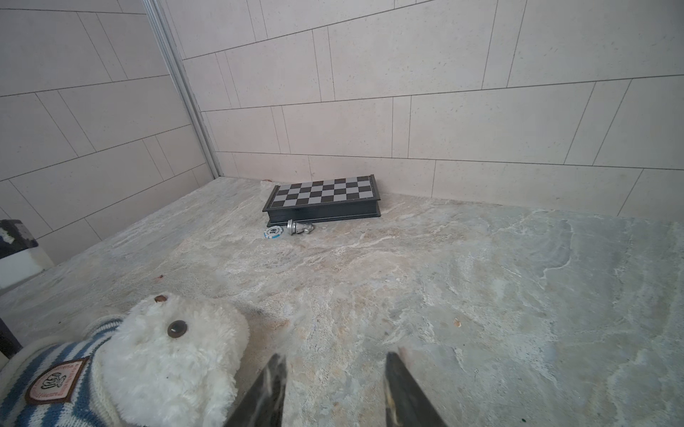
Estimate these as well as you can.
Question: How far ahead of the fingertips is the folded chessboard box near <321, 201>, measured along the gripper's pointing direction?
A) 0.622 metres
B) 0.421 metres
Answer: B

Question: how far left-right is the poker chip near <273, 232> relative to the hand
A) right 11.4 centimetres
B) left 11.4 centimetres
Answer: B

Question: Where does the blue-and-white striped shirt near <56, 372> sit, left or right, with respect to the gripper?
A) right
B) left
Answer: B

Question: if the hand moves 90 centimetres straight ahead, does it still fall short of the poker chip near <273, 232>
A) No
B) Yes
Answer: A

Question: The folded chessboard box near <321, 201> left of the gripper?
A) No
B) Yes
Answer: B

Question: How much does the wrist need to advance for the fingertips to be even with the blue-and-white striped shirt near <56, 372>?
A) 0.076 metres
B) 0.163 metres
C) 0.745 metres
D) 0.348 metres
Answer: A

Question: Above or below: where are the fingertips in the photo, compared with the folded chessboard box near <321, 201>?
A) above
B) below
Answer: B

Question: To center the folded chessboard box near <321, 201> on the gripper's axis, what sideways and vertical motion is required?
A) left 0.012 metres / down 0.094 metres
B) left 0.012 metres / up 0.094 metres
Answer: A

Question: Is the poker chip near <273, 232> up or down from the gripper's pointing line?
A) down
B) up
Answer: A

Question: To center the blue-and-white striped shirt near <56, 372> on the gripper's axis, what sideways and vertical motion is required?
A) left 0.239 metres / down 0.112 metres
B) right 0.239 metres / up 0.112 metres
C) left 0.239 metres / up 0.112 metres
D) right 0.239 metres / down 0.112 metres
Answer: A

